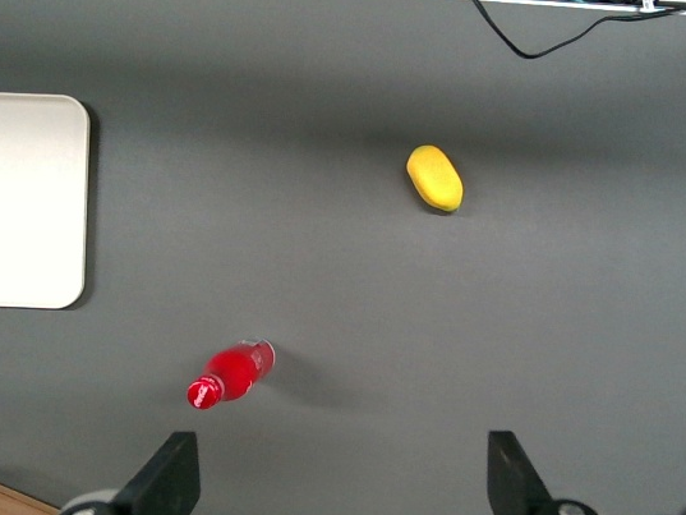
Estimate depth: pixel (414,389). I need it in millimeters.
~632 mm

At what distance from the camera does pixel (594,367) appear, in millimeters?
~615 mm

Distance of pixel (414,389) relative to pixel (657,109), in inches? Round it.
~18 in

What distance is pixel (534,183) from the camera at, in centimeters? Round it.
~62 cm

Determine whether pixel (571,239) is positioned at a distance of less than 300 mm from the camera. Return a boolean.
false

